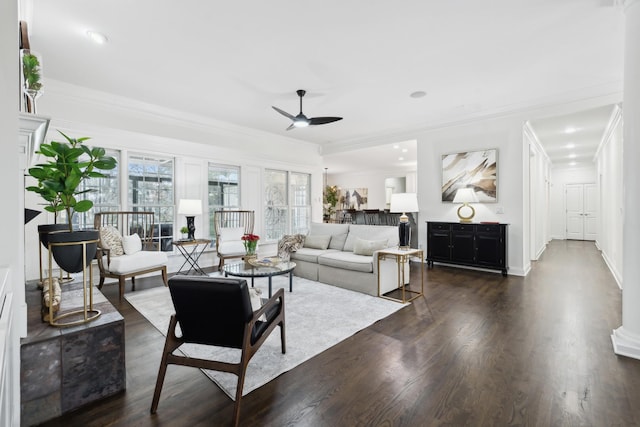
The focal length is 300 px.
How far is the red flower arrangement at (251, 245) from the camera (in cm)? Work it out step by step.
Opposite edges: (250, 233), (250, 255)
Physical size ≈ 29.5 cm
Size in the image = 255 − 233 = 22 px
Distance = focal length × physical size ÷ size in the image = 300 × 29.5 ÷ 22 = 402.3 cm
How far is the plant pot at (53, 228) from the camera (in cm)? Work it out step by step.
Opposite edges: (37, 229), (68, 229)
Physical size ≈ 20.4 cm
Size in the image = 68 − 37 = 31 px
Distance = focal length × physical size ÷ size in the image = 300 × 20.4 ÷ 31 = 197.4 cm
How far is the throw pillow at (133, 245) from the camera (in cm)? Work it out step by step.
Opposite edges: (130, 234), (134, 254)
Physical size ≈ 27.7 cm
Size in the image = √((134 − 130)² + (254 − 234)²) = 20 px
Distance = focal length × physical size ÷ size in the image = 300 × 27.7 ÷ 20 = 415.5 cm
